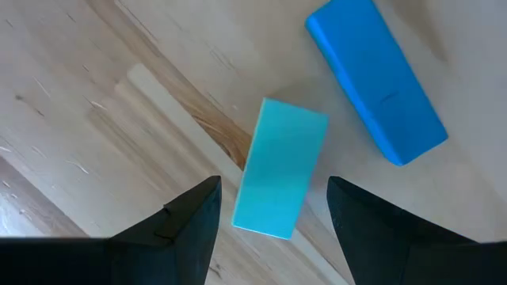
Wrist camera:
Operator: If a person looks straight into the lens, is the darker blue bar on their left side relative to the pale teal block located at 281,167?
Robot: yes
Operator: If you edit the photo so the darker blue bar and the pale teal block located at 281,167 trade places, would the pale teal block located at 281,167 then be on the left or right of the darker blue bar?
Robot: right
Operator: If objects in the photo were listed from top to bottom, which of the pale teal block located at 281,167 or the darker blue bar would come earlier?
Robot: the darker blue bar
